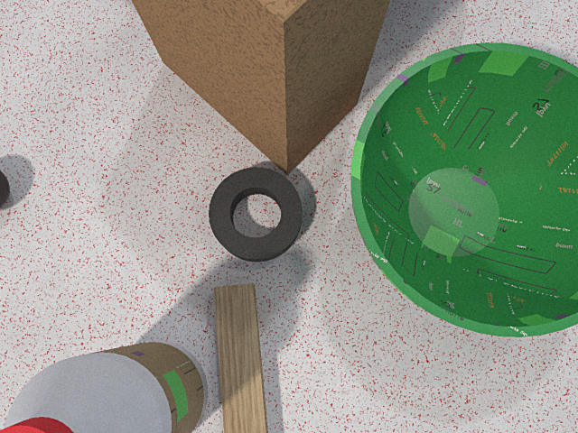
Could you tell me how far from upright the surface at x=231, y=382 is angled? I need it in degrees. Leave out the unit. 90
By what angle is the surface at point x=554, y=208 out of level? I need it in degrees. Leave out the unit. 55
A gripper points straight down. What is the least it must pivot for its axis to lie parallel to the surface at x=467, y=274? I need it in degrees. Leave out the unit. 40
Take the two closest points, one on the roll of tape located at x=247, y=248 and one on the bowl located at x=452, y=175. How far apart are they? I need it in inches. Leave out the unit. 1.7
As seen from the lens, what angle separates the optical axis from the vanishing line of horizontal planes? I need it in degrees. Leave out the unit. 79
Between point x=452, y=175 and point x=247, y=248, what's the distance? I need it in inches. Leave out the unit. 5.6
